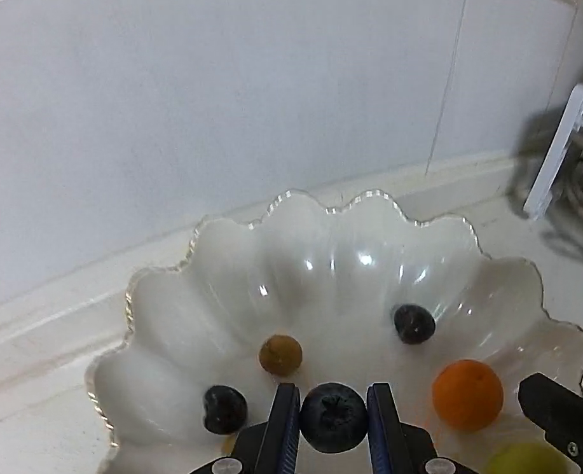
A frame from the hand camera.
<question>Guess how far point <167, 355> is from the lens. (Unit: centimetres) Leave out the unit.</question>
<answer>22.2</answer>
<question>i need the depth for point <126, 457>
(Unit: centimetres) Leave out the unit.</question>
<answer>15.7</answer>
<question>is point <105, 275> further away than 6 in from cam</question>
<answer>yes</answer>
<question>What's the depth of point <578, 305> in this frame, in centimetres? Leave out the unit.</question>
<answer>29.6</answer>
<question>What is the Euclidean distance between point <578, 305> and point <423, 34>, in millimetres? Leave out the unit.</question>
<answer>282</answer>
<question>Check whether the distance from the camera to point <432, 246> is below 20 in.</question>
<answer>yes</answer>
